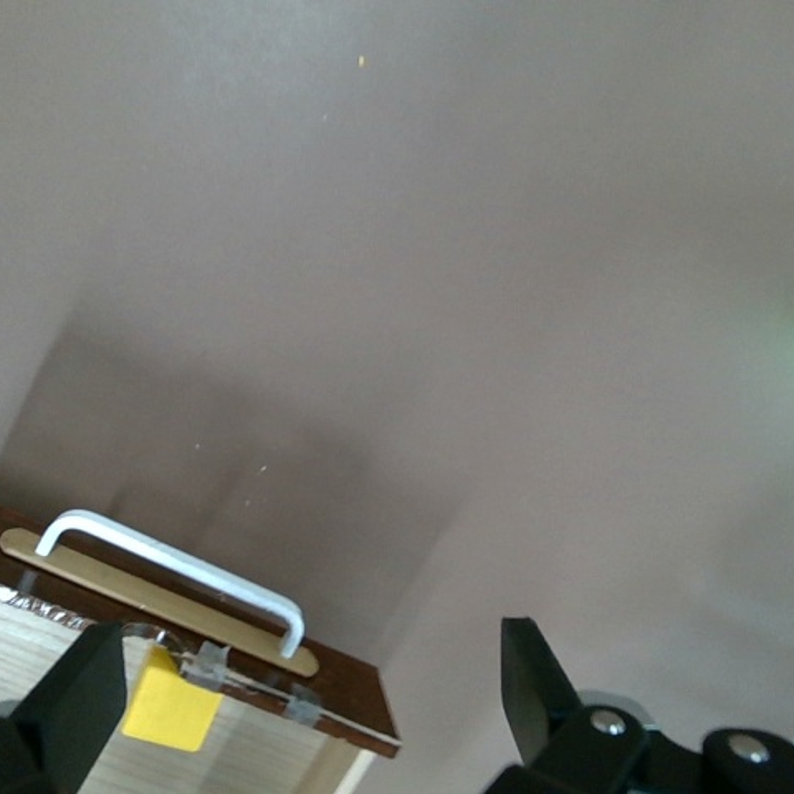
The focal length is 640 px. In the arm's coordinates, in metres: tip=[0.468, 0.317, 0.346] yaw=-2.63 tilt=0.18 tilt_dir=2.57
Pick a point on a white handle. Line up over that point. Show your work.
White handle: pixel (85, 521)
Where the gripper would land: (298, 354)
Error right in the picture ≈ -0.125 m
Error up in the picture ≈ -0.061 m
Picture right, in the arm's axes = (cos(yaw), sin(yaw)) = (cos(-2.63), sin(-2.63)) = (-0.872, -0.490)
Picture up, in the arm's axes = (-sin(yaw), cos(yaw)) = (0.490, -0.872)
Move = error right × picture right + error up × picture up = -0.125 × (-0.872, -0.490) + (-0.061) × (0.490, -0.872) = (0.079, 0.114) m
Goal = tip + move = (0.468, 0.317) + (0.079, 0.114) = (0.547, 0.431) m
Distance to move = √(0.079² + 0.114²) = 0.139 m
Lined up already (within 0.02 m)? 0.139 ≥ 0.02, so no
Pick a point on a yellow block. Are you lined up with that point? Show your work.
Yellow block: pixel (171, 712)
Where the gripper would land: (298, 354)
Error right in the picture ≈ -0.083 m
Error up in the picture ≈ -0.172 m
Picture right, in the arm's axes = (cos(yaw), sin(yaw)) = (cos(-2.63), sin(-2.63)) = (-0.872, -0.490)
Picture up, in the arm's axes = (-sin(yaw), cos(yaw)) = (0.490, -0.872)
Move = error right × picture right + error up × picture up = -0.083 × (-0.872, -0.490) + (-0.172) × (0.490, -0.872) = (-0.012, 0.191) m
Goal = tip + move = (0.468, 0.317) + (-0.012, 0.191) = (0.456, 0.508) m
Distance to move = √((-0.012)² + 0.191²) = 0.191 m
Lined up (within 0.02 m)? 0.191 ≥ 0.02, so no
